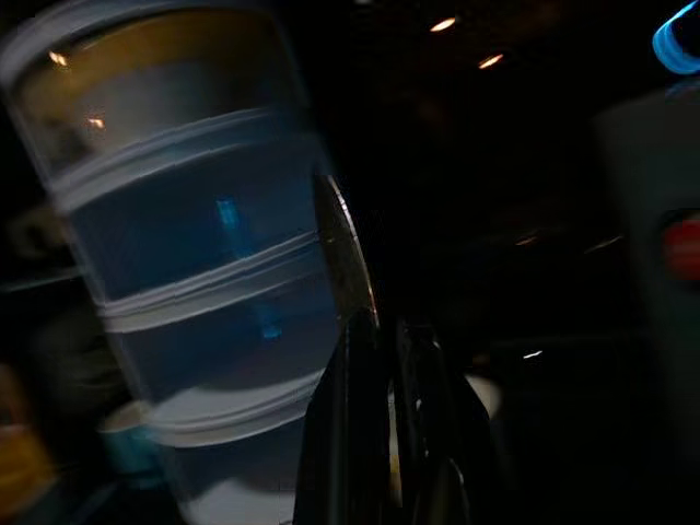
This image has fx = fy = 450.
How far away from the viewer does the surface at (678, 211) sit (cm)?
Estimated at 24 centimetres.
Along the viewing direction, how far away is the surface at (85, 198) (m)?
I'd estimate 0.35 metres.
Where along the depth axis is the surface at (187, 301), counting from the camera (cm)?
I'd estimate 35 centimetres.
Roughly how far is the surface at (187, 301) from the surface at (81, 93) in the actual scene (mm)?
~176 millimetres
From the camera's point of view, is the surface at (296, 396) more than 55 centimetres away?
no
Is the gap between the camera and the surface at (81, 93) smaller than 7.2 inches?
no
